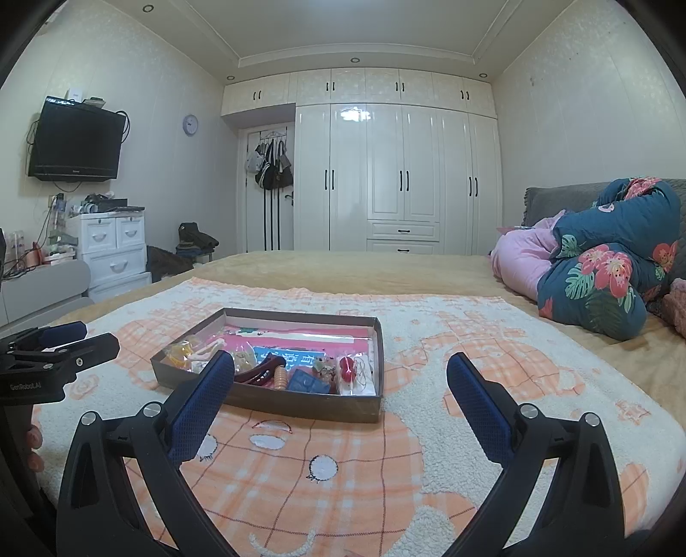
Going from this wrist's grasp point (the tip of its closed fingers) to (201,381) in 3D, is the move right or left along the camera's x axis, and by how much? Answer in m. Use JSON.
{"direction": "left", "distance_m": 0.051}

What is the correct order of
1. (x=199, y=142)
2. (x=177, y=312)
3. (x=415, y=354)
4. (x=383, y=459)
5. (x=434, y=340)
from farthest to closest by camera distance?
(x=199, y=142) → (x=177, y=312) → (x=434, y=340) → (x=415, y=354) → (x=383, y=459)

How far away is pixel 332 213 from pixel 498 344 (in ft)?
8.320

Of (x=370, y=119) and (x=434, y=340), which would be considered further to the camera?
(x=370, y=119)

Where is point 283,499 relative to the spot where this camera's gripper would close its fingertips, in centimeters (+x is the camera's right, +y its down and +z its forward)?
(-4.5, 13.0, 1.8)

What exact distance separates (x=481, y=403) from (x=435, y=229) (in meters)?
2.845

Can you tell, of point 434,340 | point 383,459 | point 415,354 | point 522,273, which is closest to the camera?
point 383,459

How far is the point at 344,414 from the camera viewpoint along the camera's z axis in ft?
0.830

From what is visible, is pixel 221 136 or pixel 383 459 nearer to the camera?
pixel 383 459

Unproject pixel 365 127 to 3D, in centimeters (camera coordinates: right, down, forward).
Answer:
(27.9, -169.5, 251.3)

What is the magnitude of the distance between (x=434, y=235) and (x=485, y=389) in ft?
9.309

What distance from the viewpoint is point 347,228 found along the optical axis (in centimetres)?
278.1

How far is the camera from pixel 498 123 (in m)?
2.266

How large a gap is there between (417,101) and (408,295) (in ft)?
8.954

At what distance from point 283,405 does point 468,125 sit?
3.234 m

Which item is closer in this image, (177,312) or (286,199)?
(177,312)

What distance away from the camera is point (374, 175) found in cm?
263.1

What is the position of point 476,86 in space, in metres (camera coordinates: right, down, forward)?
(1.651, -2.384, 2.213)

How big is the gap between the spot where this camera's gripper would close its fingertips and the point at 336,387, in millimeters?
178

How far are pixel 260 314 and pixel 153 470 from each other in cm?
46.0

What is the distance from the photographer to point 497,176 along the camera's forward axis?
8.025 ft

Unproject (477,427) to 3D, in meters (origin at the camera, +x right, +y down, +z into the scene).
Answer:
(0.048, 0.051, 0.073)

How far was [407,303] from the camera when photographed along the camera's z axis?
25.85 inches

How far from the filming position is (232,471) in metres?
0.170

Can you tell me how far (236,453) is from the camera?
192 millimetres

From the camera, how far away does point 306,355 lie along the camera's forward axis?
1.290ft

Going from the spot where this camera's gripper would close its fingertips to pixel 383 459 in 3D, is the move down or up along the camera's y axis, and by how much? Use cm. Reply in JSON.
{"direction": "down", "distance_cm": 12.3}
